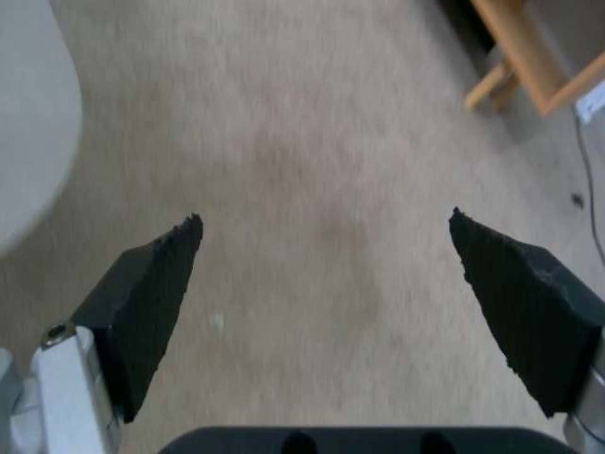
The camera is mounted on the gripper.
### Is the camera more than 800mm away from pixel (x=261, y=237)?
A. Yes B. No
B

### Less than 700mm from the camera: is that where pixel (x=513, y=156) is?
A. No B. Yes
A

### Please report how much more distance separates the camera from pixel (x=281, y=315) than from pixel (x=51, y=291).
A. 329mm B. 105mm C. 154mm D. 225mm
B

